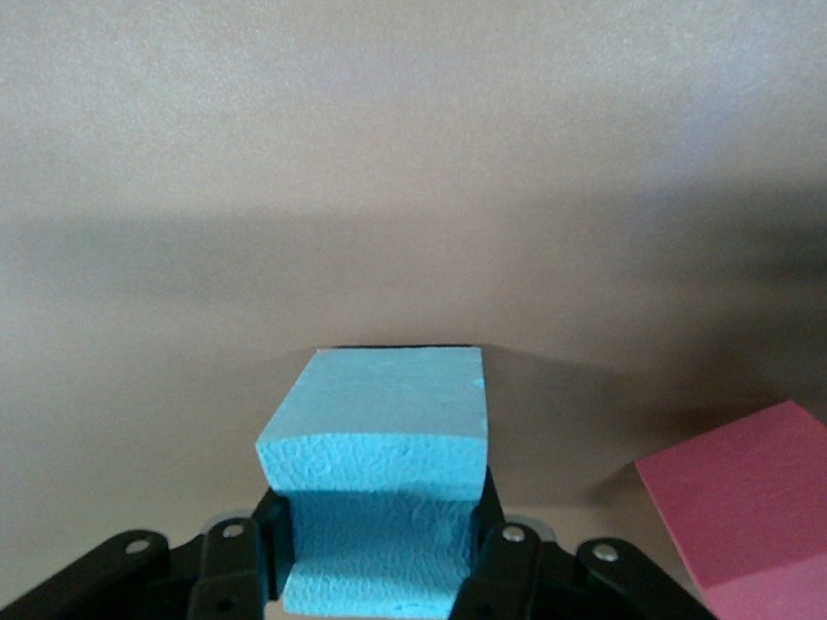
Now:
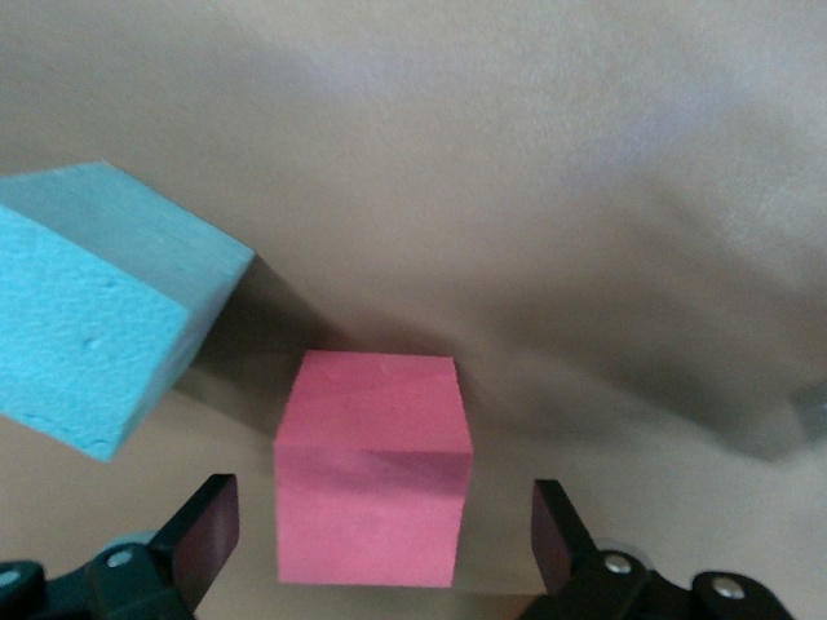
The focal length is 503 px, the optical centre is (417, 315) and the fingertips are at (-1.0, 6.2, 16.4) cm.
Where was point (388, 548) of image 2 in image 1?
out of view
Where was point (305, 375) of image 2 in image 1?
[660, 493]
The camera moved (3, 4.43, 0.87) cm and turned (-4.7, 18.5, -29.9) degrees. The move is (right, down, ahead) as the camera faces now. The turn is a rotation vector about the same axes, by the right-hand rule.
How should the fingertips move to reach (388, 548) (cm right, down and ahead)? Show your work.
Same point in image 1: out of view, so can't triangulate
Depth ≈ 16.3 cm
Right of the camera = (x − centre x) × depth / focal length = (388 − 417) × 16.3 / 503 = -0.9 cm
Down from the camera = (y − centre y) × depth / focal length = (548 − 315) × 16.3 / 503 = 7.6 cm
Offset = (right, down, depth) − fingertips = (-0.9, 7.6, 16.3) − (-1.0, 6.2, 16.4) = (0.1, 1.4, -0.1) cm
Between the fingers? maybe
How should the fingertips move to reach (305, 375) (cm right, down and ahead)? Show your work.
Same point in image 1: (660, 493)
Lens distortion: small
Corrected for the turn = (660, 493) rotated by (4.7, -18.5, 29.9) degrees = (388, 488)
Disparity in y = 488 − 375 = 113 px
Pixels from centre = 488 − 315 = 173 px
Depth = (focal length × move down − pixels from centre × move ahead) / disparity = (503 × 4.43 − 173 × 0.87) / 113 = (2228.29 − 150.51) / 113 = 2077.78 / 113 = 18.4 cm
Right of the camera = (x − centre x) × depth / focal length = (305 − 417) × 18.4 / 503 = -4.1 cm
Down from the camera = (y − centre y) × depth / focal length = (375 − 315) × 18.4 / 503 = 2.2 cm
Offset = (right, down, depth) − fingertips = (-4.1, 2.2, 18.4) − (-1.0, 6.2, 16.4) = (-3.1, -4.0, 2.0) cm
Between the fingers? no
